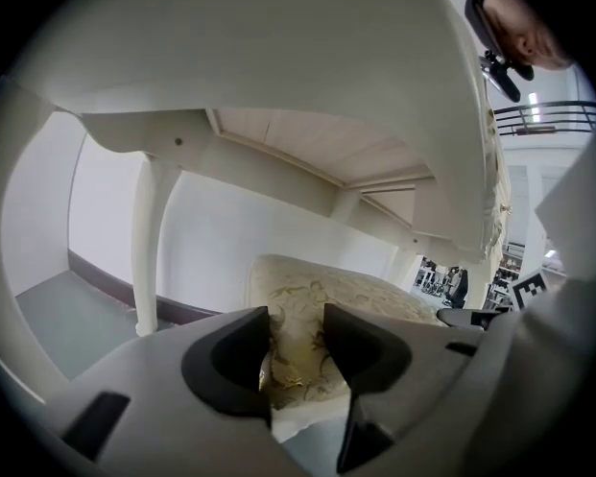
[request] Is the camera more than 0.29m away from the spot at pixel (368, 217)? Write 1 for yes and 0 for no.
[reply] 1
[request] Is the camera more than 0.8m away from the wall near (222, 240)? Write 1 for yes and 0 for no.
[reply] 0
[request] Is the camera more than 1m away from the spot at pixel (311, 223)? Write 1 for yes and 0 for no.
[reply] 0
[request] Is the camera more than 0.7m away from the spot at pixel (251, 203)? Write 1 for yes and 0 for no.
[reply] 0
